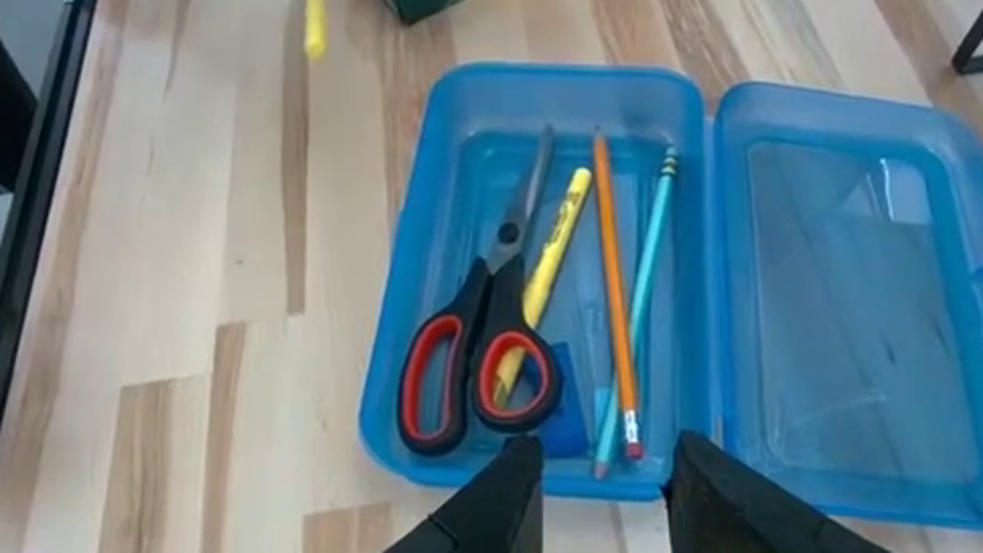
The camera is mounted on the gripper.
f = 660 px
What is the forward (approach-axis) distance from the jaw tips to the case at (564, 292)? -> Along where the gripper points, the separation between its tips and the case at (564, 292) is 215 millimetres.
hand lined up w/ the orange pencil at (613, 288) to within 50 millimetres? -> yes
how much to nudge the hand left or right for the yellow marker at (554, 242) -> The arm's lateral step to align the jaws with the yellow marker at (554, 242) is 6 millimetres left.
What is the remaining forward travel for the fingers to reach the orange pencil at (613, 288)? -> Looking down the gripper's axis, the fingertips are behind the orange pencil at (613, 288) by 207 millimetres.
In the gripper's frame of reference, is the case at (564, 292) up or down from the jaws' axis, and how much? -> In the tool frame, the vertical correction needed to align with the case at (564, 292) is 30 millimetres down.
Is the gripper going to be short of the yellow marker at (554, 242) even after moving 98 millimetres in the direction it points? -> yes
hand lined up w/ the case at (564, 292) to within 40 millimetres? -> yes
